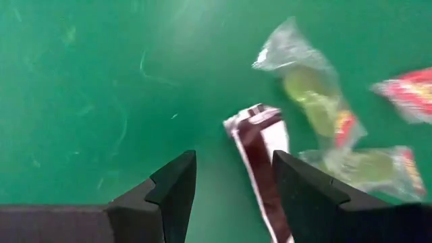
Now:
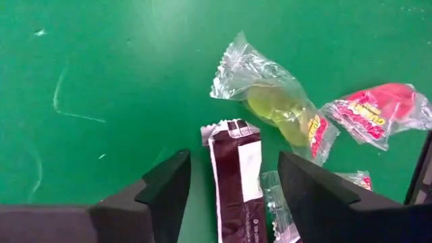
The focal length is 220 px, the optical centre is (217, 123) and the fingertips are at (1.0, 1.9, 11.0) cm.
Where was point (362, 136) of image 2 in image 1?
[414, 113]
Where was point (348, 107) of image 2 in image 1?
[401, 86]
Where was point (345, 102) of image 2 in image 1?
[397, 81]
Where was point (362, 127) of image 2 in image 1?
[415, 105]
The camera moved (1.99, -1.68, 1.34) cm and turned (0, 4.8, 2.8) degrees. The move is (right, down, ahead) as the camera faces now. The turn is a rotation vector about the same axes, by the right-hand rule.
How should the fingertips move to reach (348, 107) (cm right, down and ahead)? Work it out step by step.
Match in image 1: (401, 86)
Lens distortion: small
With the camera's turn undone = (401, 86) rotated by (0, -4.8, -2.8) degrees = (370, 80)
Parallax in y = 80 - 107 = -27 px
Pixels from centre = 80 - 123 = -43 px
Depth = (focal length * move down - pixels from centre * move ahead) / parallax = (220 * (-1.68) - (-43) * 1.34) / (-27) = (-369.6 - (-57.62)) / (-27) = -311.98 / (-27) = 11.6 cm
Right of the camera = (x - centre x) * depth / focal length = (348 - 217) * 11.6 / 220 = 6.9 cm
Down from the camera = (y - centre y) * depth / focal length = (107 - 123) * 11.6 / 220 = -0.8 cm
Offset = (right, down, depth) - fingertips = (6.9, -0.8, 11.6) - (1.0, 1.9, 11.0) = (5.9, -2.7, 0.6) cm
Would closing now pinch that exact spot? no
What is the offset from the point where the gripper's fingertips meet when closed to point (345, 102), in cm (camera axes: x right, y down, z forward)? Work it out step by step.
Match in image 1: (397, 81)
Lens distortion: small
With the camera's turn undone = (397, 81) rotated by (0, -4.8, -2.8) degrees = (366, 76)
Parallax in y = 76 - 102 = -26 px
Pixels from centre = 76 - 123 = -47 px
Depth = (focal length * move down - pixels from centre * move ahead) / parallax = (220 * (-1.68) - (-47) * 1.34) / (-26) = (-369.6 - (-62.98)) / (-26) = -306.62 / (-26) = 11.8 cm
Right of the camera = (x - centre x) * depth / focal length = (345 - 217) * 11.8 / 220 = 6.9 cm
Down from the camera = (y - centre y) * depth / focal length = (102 - 123) * 11.8 / 220 = -1.1 cm
Offset = (right, down, depth) - fingertips = (6.9, -1.1, 11.8) - (1.0, 1.9, 11.0) = (5.9, -3.0, 0.8) cm
Would closing now pinch that exact spot? no
